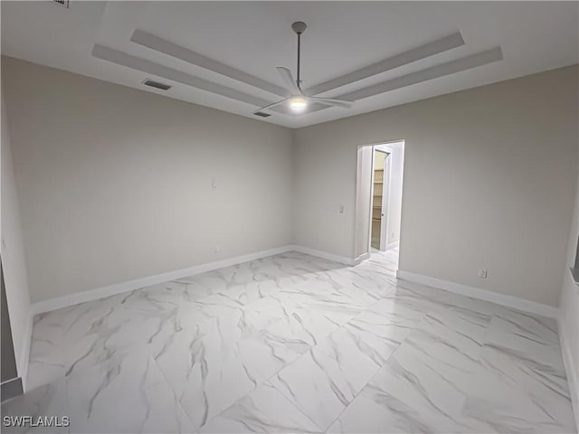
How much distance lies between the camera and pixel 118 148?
3377 millimetres

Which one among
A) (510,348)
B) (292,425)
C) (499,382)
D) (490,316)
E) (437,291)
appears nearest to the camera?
(292,425)

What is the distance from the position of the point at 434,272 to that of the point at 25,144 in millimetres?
5178

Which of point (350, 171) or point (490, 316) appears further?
point (350, 171)

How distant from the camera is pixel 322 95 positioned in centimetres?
376

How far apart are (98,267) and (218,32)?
9.97ft

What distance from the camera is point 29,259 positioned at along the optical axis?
2.87 metres

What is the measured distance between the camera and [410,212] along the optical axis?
13.1 feet

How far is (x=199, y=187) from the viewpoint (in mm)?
4207

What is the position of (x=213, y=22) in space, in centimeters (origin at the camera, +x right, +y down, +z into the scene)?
(-66, -171, 232)

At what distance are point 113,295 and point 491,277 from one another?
189 inches

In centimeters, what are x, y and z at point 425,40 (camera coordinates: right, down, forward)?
(133, -173, 258)

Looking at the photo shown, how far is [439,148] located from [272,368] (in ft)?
11.3

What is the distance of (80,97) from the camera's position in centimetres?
304

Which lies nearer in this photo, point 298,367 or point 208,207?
point 298,367

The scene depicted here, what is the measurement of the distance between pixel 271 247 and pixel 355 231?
1714 mm

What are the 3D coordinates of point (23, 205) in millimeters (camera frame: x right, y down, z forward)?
(-2800, -119, 2793)

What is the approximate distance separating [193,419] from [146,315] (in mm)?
1612

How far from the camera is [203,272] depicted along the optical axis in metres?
4.32

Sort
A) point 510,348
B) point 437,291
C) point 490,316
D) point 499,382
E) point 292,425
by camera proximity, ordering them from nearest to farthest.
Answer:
point 292,425 < point 499,382 < point 510,348 < point 490,316 < point 437,291

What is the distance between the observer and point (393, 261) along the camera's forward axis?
202 inches

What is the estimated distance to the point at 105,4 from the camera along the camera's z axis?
1982mm

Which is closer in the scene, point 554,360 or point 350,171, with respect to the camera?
point 554,360
